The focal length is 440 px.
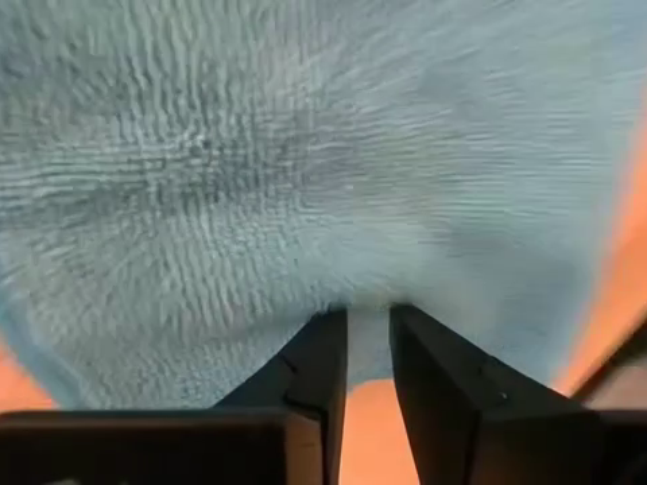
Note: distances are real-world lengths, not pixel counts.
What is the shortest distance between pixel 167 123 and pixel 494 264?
0.320 feet

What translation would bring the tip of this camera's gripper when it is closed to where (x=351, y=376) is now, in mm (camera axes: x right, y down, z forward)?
(-5, 20, 22)

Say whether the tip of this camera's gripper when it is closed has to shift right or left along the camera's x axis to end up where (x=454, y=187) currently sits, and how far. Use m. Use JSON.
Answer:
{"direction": "right", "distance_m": 0.020}

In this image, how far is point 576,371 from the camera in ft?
0.606

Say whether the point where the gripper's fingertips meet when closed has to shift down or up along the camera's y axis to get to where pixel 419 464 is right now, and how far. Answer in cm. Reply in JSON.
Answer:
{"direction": "down", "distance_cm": 2.3}

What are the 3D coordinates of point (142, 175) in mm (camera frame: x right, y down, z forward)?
(-34, -13, 83)

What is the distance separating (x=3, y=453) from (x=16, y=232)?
2.25 inches

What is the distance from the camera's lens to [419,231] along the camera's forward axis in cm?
11.2

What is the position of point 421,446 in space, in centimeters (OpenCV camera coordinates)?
(1.8, 3.8, 8.1)

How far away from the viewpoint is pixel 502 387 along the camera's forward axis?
0.206 ft

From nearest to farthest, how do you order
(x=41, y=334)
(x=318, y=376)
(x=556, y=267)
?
(x=318, y=376)
(x=41, y=334)
(x=556, y=267)

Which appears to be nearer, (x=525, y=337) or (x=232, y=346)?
(x=232, y=346)

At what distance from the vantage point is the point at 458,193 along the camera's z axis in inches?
4.38

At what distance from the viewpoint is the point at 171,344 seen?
10.3 centimetres

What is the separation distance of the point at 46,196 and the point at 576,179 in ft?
0.433

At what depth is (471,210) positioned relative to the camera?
11.5 cm

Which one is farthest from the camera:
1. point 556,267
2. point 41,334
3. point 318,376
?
point 556,267

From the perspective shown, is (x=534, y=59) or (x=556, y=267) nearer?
(x=534, y=59)

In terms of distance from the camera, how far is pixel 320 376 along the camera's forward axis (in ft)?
0.218

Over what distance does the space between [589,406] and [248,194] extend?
204 millimetres

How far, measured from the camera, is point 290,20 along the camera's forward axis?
0.258ft

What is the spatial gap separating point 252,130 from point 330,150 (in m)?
0.017

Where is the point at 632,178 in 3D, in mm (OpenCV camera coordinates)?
(98, -20, 134)

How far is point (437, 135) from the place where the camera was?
0.331ft

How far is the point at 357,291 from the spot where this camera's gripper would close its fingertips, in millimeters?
10

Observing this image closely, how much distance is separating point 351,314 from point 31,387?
0.076 meters

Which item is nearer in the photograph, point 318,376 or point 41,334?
point 318,376
